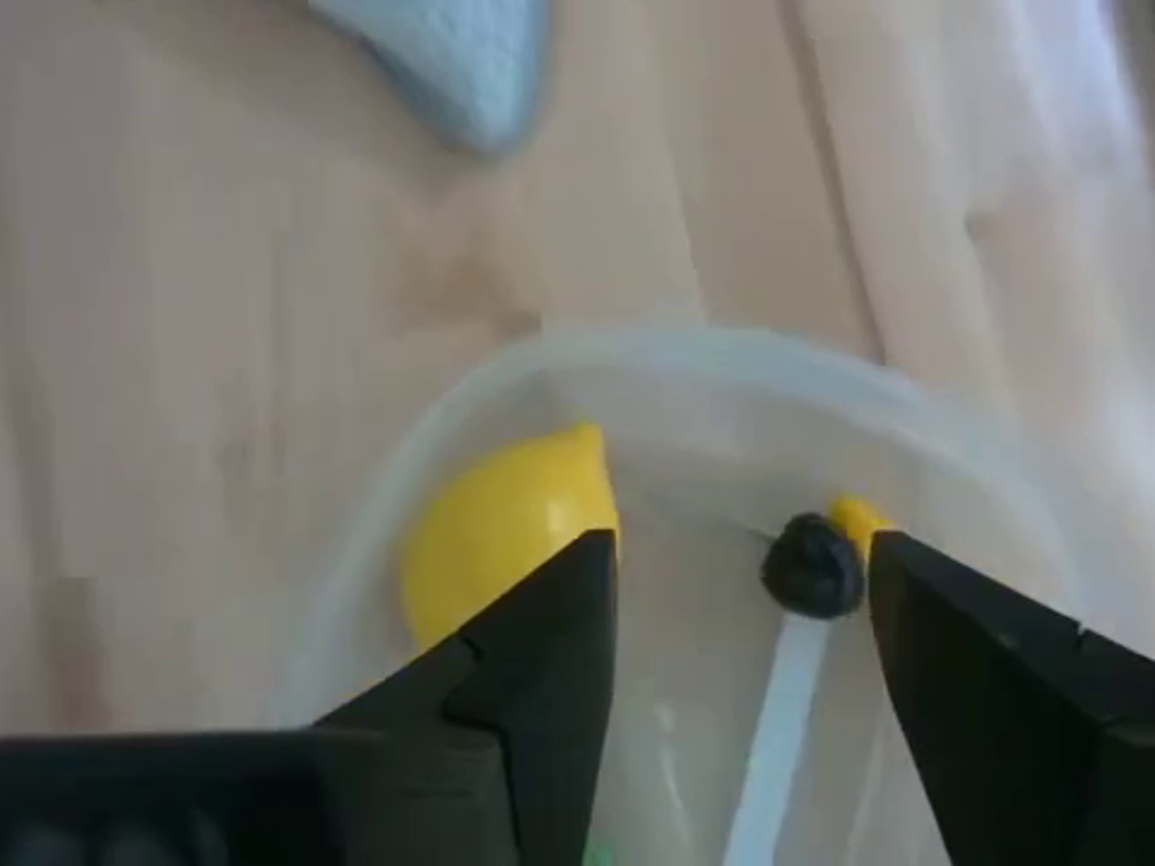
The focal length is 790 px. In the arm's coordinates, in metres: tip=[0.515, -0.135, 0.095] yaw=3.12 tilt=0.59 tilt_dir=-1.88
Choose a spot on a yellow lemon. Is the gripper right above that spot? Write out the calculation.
Yellow lemon: at (508, 523)
Where the gripper would land: (660, 581)
Error right in the picture ≈ -0.036 m
Error up in the picture ≈ 0.010 m
Picture right, in the arm's axes = (cos(yaw), sin(yaw)) = (cos(3.12), sin(3.12)) = (-1.000, 0.022)
Picture up, in the arm's axes = (-sin(yaw), cos(yaw)) = (-0.022, -1.000)
Move = error right × picture right + error up × picture up = -0.036 × (-1.000, 0.022) + 0.010 × (-0.022, -1.000) = (0.036, -0.011) m
Target = tip + move = (0.515, -0.135) + (0.036, -0.011) = (0.551, -0.146) m
Distance to move = √(0.036² + (-0.011)²) = 0.038 m
Lined up (within 0.02 m)? 0.038 ≥ 0.02, so no
